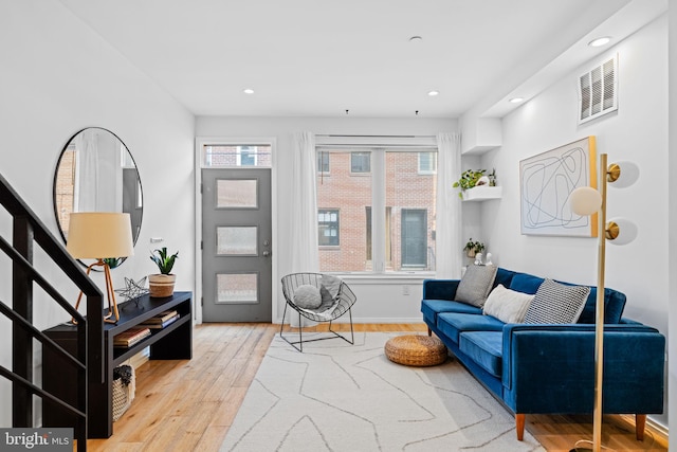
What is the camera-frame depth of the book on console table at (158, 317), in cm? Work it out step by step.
Edge pixels: (146, 324), (176, 310)
Physical size across the line of sight ≈ 25.7 cm
Size in pixels = √((176 − 146)² + (324 − 310)²) = 33 px
Focal length ≈ 400 px
Depth = focal length × physical size ÷ size in pixels = 400 × 25.7 ÷ 33 = 311.5 cm
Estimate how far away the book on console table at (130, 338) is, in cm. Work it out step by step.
Edge pixels: (114, 345), (149, 328)
Physical size across the line of sight ≈ 26.0 cm
Size in pixels = √((149 − 114)² + (345 − 328)²) = 39 px
Depth = focal length × physical size ÷ size in pixels = 400 × 26.0 ÷ 39 = 266.7 cm
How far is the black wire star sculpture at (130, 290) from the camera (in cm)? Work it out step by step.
Edge pixels: (116, 291), (148, 292)
Physical size across the line of sight ≈ 26.0 cm
Size in pixels = √((148 − 116)² + (292 − 291)²) = 32 px
Depth = focal length × physical size ÷ size in pixels = 400 × 26.0 ÷ 32 = 325.0 cm
